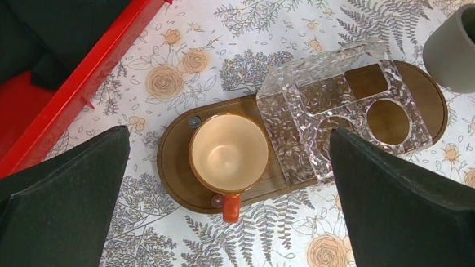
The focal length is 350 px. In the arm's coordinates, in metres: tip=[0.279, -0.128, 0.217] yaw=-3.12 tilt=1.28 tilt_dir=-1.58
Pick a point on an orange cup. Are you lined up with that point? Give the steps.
Orange cup: pixel (229, 142)
Going straight down, the gripper lands at: (214, 179)
Error right in the picture ≈ 0.012 m
Error up in the picture ≈ 0.030 m
Picture right, in the arm's axes = (cos(yaw), sin(yaw)) = (cos(-3.12), sin(-3.12)) = (-1.000, -0.022)
Picture up, in the arm's axes = (-sin(yaw), cos(yaw)) = (0.022, -1.000)
Move = error right * picture right + error up * picture up = 0.012 * (-1.000, -0.022) + 0.030 * (0.022, -1.000) = (-0.011, -0.030) m
Target = tip + move = (0.279, -0.128) + (-0.011, -0.030) = (0.268, -0.158) m
Length of the move = sqrt((-0.011)^2 + (-0.030)^2) = 0.032 m
Lined up (within 0.02 m)? 0.032 >= 0.02, so no
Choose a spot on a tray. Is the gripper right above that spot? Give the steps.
Tray: pixel (188, 193)
Going straight down, the gripper lands at: (214, 179)
Error right in the picture ≈ -0.020 m
Error up in the picture ≈ -0.005 m
Picture right, in the arm's axes = (cos(yaw), sin(yaw)) = (cos(-3.12), sin(-3.12)) = (-1.000, -0.022)
Picture up, in the arm's axes = (-sin(yaw), cos(yaw)) = (0.022, -1.000)
Move = error right * picture right + error up * picture up = -0.020 * (-1.000, -0.022) + (-0.005) * (0.022, -1.000) = (0.020, 0.005) m
Target = tip + move = (0.279, -0.128) + (0.020, 0.005) = (0.299, -0.123) m
Length of the move = sqrt(0.020^2 + 0.005^2) = 0.021 m
Lined up (within 0.02 m)? 0.021 >= 0.02, so no
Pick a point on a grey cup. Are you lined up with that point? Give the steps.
Grey cup: pixel (453, 52)
Going straight down, the gripper lands at: (214, 179)
Error right in the picture ≈ 0.183 m
Error up in the picture ≈ 0.093 m
Picture right, in the arm's axes = (cos(yaw), sin(yaw)) = (cos(-3.12), sin(-3.12)) = (-1.000, -0.022)
Picture up, in the arm's axes = (-sin(yaw), cos(yaw)) = (0.022, -1.000)
Move = error right * picture right + error up * picture up = 0.183 * (-1.000, -0.022) + 0.093 * (0.022, -1.000) = (-0.181, -0.097) m
Target = tip + move = (0.279, -0.128) + (-0.181, -0.097) = (0.098, -0.225) m
Length of the move = sqrt((-0.181)^2 + (-0.097)^2) = 0.205 m
Lined up (within 0.02 m)? 0.205 >= 0.02, so no
